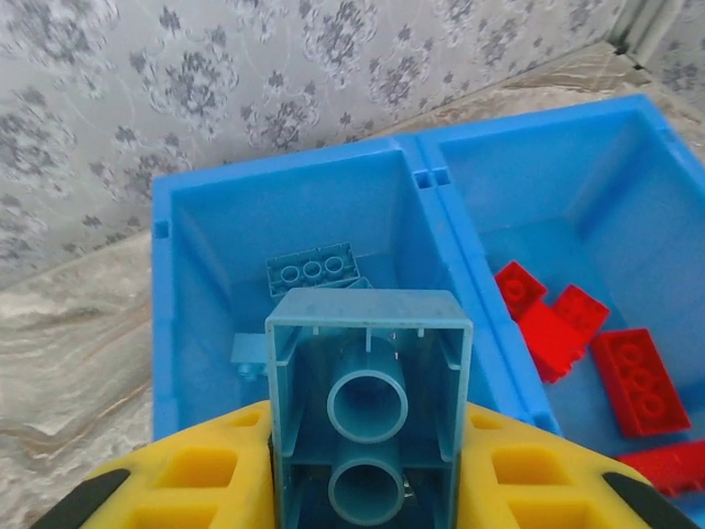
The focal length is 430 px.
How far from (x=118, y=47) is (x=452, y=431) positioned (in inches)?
11.43

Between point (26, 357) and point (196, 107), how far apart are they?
0.217 meters

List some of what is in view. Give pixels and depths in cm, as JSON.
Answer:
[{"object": "held light blue brick", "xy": [369, 365], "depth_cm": 7.1}, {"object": "bright blue bin", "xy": [288, 165], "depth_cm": 24.2}, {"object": "central divider", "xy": [446, 254], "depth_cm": 21.5}]

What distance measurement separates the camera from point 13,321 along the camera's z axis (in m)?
0.320

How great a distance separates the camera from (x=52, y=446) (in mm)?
277

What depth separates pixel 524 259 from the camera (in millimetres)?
337

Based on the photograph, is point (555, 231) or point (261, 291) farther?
point (555, 231)

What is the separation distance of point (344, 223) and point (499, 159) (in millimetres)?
108

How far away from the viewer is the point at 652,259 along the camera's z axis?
278 millimetres

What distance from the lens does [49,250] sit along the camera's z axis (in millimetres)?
344

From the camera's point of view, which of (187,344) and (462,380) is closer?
(462,380)

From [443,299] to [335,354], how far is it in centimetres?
2.3

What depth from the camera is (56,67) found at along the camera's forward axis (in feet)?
0.815

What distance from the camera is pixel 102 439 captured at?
0.279 metres

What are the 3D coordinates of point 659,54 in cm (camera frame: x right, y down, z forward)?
(35.4, -24.7, 50.1)

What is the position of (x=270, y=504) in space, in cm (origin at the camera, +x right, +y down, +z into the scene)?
(-1.5, 4.1, 7.3)

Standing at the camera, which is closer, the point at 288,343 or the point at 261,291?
the point at 288,343

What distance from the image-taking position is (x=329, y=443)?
0.080 meters
